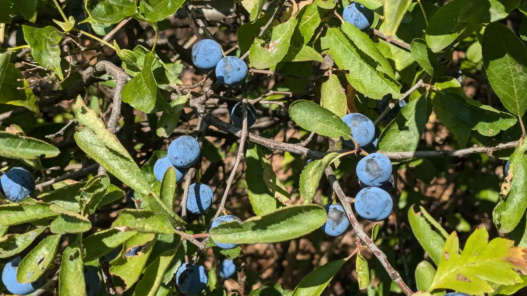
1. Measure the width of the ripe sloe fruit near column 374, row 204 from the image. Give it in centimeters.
~1.2 cm
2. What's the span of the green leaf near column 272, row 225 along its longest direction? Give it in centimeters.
~3.4 cm
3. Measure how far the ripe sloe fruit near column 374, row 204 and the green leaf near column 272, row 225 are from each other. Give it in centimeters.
~4.8 cm
